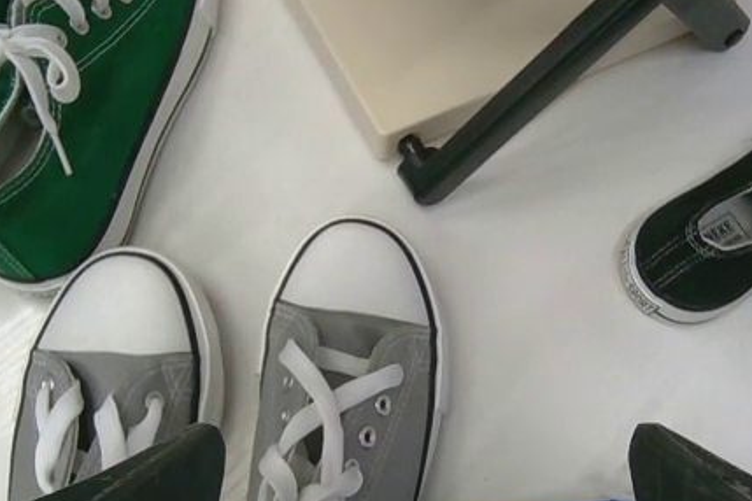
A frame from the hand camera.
Would you disagree or agree with calling it a mistake to say the green shoe at (58, 111) is left of the gripper from the camera's view?
disagree

If someone pokes the right side of the grey shoe at (354, 372) from the camera's perspective, does it slide farther or closer with respect to the green shoe at (58, 111)?
closer

Taking image rows numbered from the top, is the row of the grey shoe at (354, 372) minus the row of the white toe cap at (354, 267) negative or positive?
positive

